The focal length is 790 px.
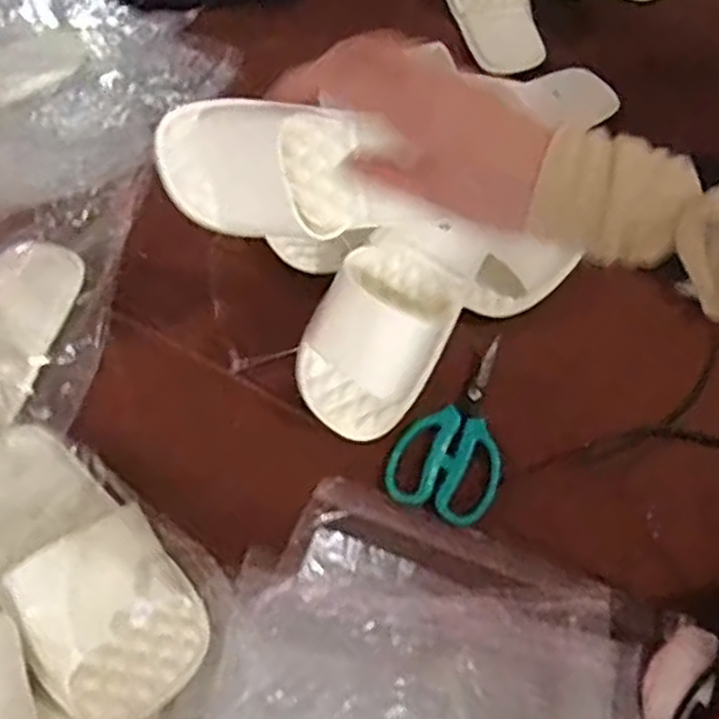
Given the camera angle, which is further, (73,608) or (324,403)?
(324,403)

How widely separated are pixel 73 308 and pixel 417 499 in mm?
338

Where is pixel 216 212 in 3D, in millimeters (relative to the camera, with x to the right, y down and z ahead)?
(-110, -117, 633)

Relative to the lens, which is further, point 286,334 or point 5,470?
point 286,334

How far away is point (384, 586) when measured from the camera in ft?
1.914

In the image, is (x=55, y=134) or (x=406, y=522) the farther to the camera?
(x=55, y=134)

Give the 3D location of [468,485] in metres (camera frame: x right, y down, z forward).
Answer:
(0.086, 0.096, 0.611)

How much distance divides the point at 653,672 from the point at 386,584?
0.620 ft

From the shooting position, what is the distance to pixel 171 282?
72.6 cm

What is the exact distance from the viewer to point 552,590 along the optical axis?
1.861 feet

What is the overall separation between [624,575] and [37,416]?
473mm

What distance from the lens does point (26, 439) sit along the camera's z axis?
0.648 meters

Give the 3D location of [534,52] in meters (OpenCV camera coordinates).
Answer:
(0.185, -0.327, 0.801)

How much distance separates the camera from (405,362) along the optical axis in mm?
607

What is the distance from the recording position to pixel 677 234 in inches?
12.24

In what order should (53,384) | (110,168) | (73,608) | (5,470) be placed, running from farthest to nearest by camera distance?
(110,168), (53,384), (5,470), (73,608)

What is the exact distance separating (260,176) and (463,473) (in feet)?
0.881

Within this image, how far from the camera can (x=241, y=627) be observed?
1.883 feet

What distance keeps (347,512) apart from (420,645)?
0.361ft

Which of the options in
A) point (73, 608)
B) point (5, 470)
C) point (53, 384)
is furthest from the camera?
point (53, 384)

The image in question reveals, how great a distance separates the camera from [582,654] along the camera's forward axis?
20.85 inches

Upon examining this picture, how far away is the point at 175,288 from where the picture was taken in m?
0.723

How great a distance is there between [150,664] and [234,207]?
0.318 meters
